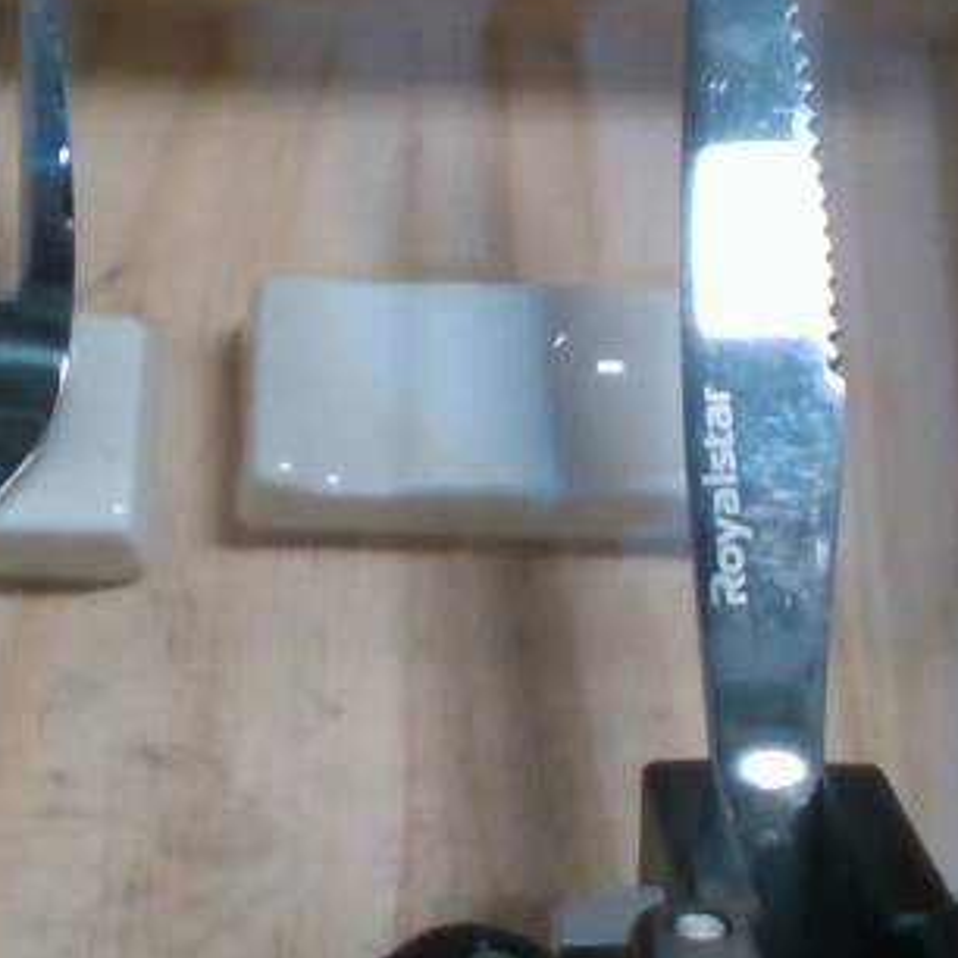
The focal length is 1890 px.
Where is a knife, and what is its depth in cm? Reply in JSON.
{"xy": [759, 342], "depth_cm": 18.3}
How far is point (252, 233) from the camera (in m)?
0.27
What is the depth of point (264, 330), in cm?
24.8
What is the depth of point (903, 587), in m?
0.26
